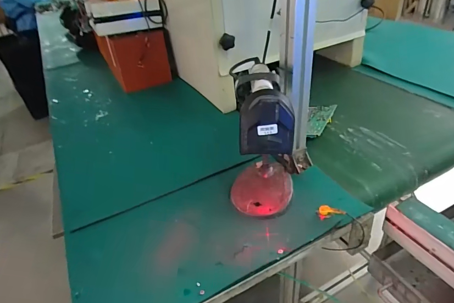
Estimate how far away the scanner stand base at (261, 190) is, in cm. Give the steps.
Edge pixels: (230, 190), (293, 190)
Actual size ≈ 11.3 cm
Size in pixels = 293 - 230 = 63 px
Focal length ≈ 320 px
Distance from the camera = focal length · actual size / size in pixels = 320 · 11.3 / 63 = 57.4 cm
